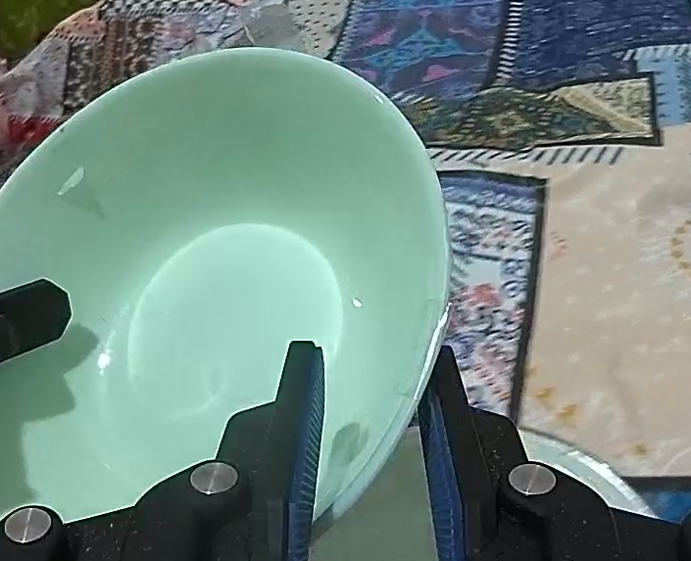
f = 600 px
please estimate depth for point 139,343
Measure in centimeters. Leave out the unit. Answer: 17.6
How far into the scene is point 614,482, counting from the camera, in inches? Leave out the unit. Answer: 8.6
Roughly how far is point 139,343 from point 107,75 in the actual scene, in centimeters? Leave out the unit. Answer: 89.9
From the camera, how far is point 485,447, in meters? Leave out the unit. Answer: 0.089
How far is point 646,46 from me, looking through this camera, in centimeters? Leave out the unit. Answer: 46.7
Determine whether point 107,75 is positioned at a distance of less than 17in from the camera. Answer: no
